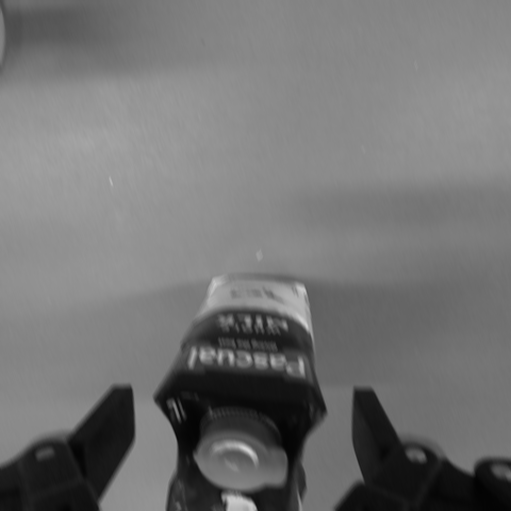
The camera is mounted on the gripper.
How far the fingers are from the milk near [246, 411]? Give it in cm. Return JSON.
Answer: {"estimate_cm": 1.2}
